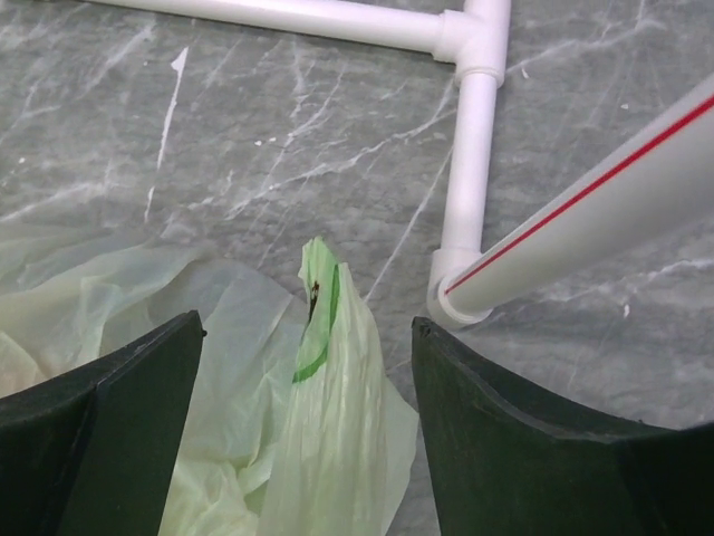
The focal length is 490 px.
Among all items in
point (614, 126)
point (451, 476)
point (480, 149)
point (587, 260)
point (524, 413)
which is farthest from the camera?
point (614, 126)

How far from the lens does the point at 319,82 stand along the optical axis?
1.182 ft

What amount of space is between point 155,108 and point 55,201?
0.323 feet

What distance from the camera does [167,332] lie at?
0.400ft

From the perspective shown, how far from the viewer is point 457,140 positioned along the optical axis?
335mm

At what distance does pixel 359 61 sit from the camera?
36.6cm

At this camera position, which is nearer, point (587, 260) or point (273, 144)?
point (587, 260)

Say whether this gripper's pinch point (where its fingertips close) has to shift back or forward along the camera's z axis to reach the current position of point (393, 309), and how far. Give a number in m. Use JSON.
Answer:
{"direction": "forward", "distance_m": 0.181}

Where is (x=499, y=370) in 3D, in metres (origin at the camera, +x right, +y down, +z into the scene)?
(0.029, 0.021, 0.101)

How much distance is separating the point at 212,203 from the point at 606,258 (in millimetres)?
261

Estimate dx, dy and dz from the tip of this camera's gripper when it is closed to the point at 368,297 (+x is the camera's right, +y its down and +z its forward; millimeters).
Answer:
(24, 2, 182)

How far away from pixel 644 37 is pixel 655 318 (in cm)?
21.8

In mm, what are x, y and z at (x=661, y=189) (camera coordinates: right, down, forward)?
(66, -17, 109)

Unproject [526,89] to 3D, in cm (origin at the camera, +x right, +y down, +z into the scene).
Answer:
(12.6, -13.3, 37.0)

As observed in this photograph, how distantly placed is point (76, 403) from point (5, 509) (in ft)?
0.069

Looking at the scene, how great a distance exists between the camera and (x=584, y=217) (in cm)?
13.5

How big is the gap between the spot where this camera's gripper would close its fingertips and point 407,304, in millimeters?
189

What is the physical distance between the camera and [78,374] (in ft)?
0.308

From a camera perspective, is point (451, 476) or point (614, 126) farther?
point (614, 126)

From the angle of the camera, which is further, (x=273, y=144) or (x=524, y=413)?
(x=273, y=144)

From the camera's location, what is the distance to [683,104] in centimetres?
9.8

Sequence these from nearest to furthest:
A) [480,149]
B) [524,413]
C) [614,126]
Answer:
[524,413], [480,149], [614,126]

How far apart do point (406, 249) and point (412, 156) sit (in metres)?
0.069

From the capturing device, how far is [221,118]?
0.350 metres

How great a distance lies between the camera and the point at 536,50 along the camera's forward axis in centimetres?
37.8

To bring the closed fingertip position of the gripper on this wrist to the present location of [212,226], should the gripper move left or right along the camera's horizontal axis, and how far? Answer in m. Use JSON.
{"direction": "left", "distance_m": 0.085}

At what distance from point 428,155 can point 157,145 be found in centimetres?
19.7
